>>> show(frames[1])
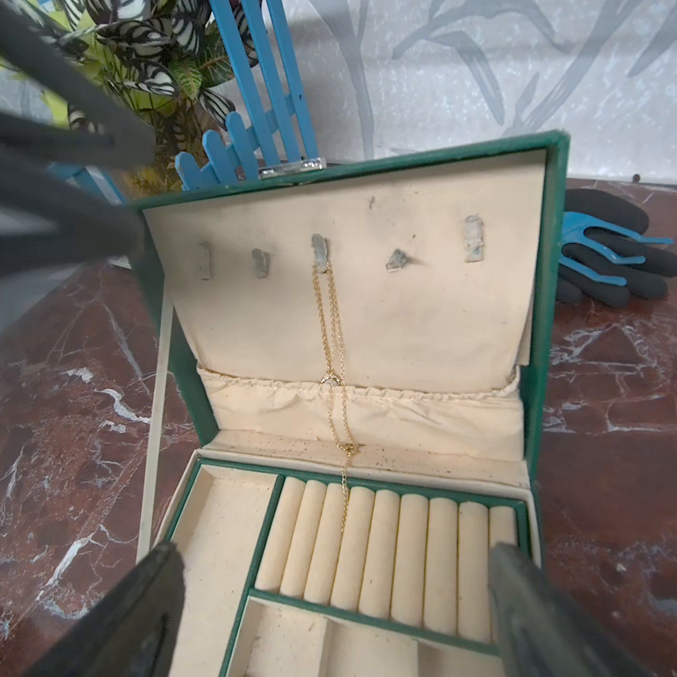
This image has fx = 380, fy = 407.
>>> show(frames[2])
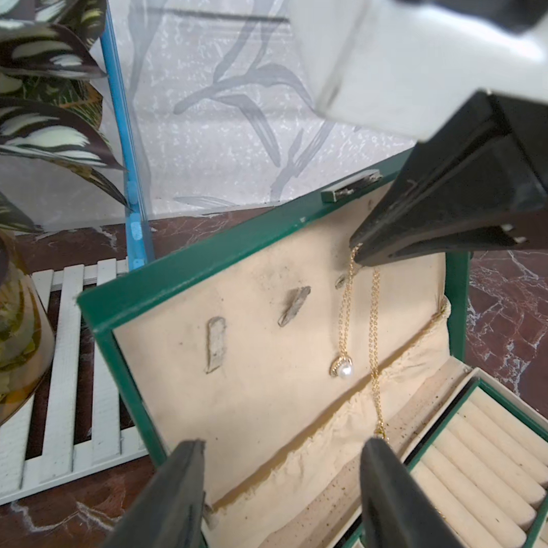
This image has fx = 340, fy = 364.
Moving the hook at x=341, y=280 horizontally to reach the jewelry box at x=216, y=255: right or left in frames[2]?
Left.

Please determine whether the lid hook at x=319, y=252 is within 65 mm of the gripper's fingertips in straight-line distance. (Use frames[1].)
No.

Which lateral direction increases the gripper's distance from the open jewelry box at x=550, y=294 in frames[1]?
Left.

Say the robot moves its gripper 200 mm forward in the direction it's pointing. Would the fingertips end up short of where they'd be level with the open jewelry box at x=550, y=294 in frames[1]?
No.

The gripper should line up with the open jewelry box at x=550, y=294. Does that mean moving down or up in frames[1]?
Up.

